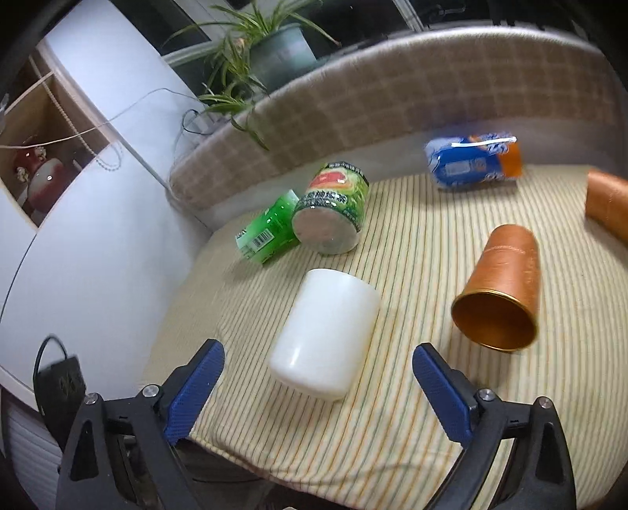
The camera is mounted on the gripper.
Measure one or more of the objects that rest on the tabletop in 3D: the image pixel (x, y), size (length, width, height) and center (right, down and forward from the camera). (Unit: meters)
1. white plastic bottle: [321, 347]; [0.096, 0.051, 0.070]; [0.018, 0.070, 0.190] m

